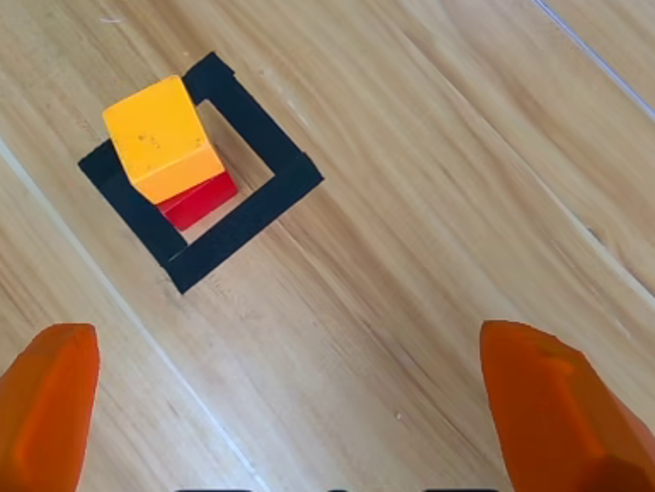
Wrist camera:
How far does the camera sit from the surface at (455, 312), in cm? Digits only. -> 36
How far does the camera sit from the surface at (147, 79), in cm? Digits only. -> 39
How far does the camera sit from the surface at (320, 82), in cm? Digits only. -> 39
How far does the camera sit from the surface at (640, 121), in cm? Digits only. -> 38
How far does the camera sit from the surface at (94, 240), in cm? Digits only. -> 37
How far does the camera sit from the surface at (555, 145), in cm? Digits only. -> 38
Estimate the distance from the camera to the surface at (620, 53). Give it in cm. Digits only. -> 39
